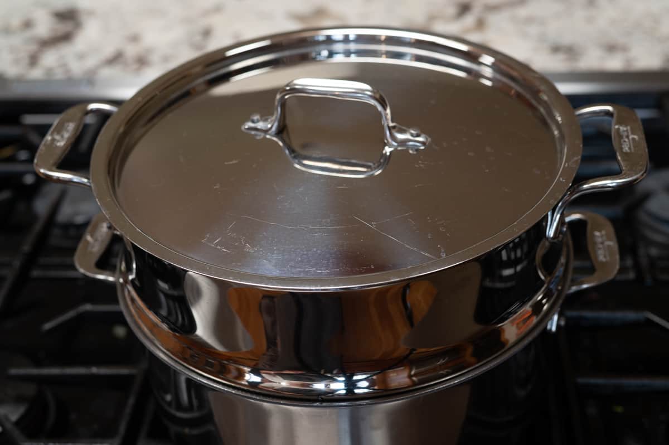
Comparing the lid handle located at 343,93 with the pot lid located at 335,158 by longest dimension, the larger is the pot lid.
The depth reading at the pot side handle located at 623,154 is 59 cm.
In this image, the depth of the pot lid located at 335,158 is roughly 62 cm.
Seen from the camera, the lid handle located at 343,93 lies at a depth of 59 cm.
